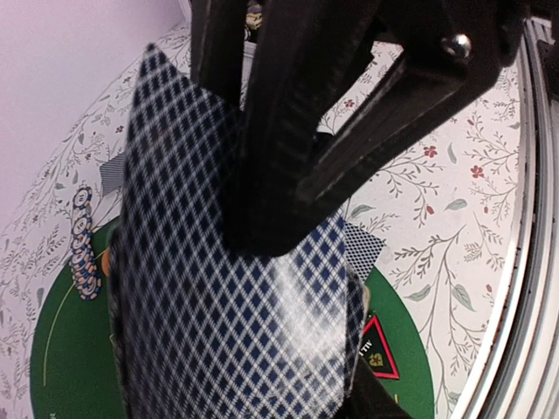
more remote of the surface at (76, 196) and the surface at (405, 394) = the surface at (76, 196)
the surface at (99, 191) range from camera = 37.8 cm
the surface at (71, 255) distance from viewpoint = 33.8 cm
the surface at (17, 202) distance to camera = 40.9 cm
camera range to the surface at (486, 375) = 20.7 cm
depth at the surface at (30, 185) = 42.5 cm
